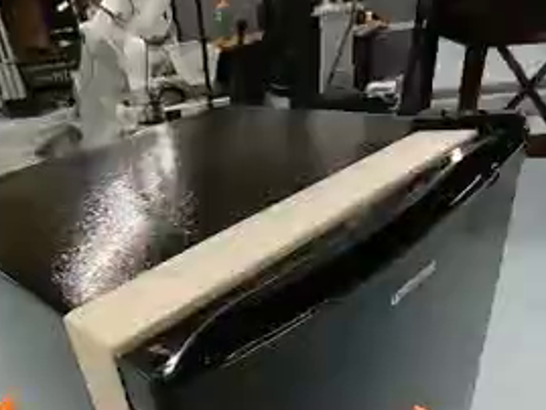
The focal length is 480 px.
1. I'd like the distance from the camera to the spot at pixel (x=9, y=23). Report lengths in centimeters. Answer in JSON.
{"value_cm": 517.7}
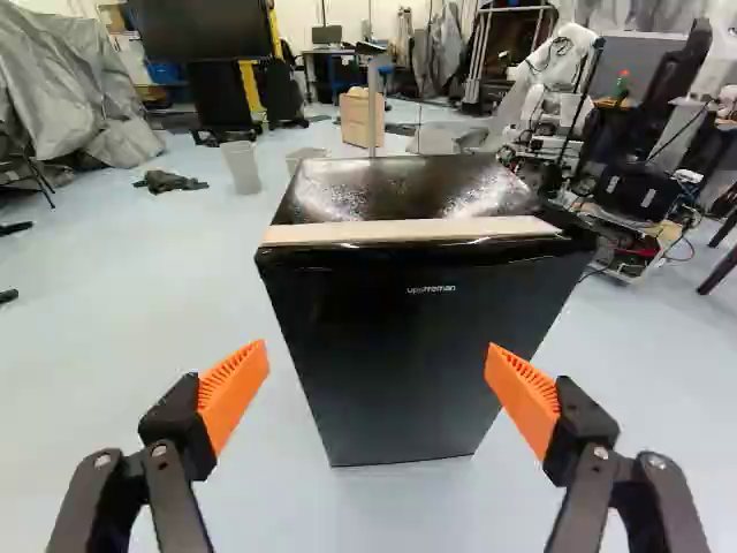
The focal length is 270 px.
2. I'd like the distance from the camera to the pale floor at (x=161, y=282). Report lengths in centimeters. Answer in JSON.
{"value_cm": 155.4}
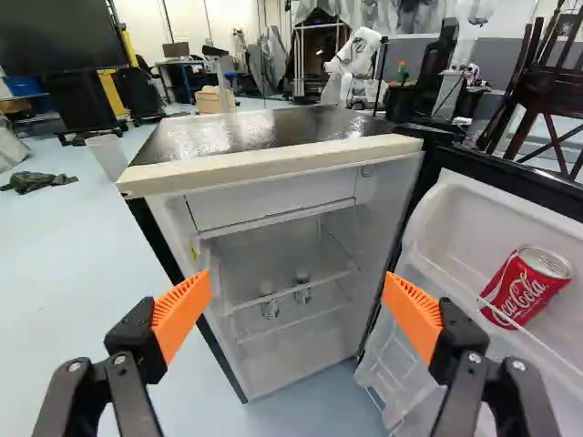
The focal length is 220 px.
3. I'd like the distance from the camera to the spot at pixel (x=440, y=319). Report lengths in centimeters. Answer in JSON.
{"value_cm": 12.3}
